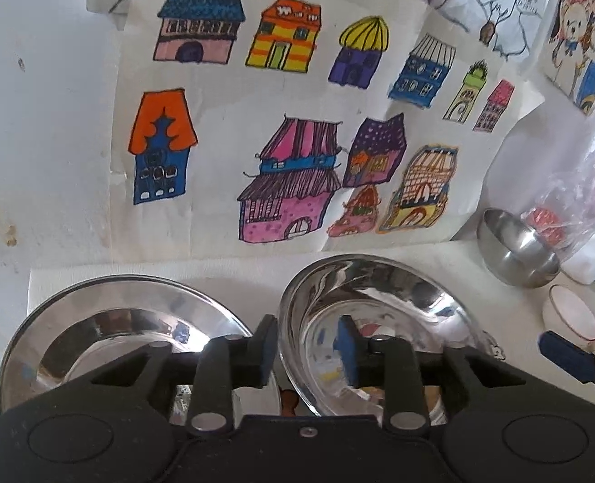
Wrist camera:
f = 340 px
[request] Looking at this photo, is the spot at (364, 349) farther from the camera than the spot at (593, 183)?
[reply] no
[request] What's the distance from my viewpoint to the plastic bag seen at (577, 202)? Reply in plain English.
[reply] The camera's distance to the plastic bag seen at (577, 202) comes out to 0.361 m.
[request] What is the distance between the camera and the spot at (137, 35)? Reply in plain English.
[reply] The distance between the lens and the spot at (137, 35) is 0.143 m.
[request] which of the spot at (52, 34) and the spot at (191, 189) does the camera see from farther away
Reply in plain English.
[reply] Between the spot at (52, 34) and the spot at (191, 189), the object deeper in the scene is the spot at (191, 189).
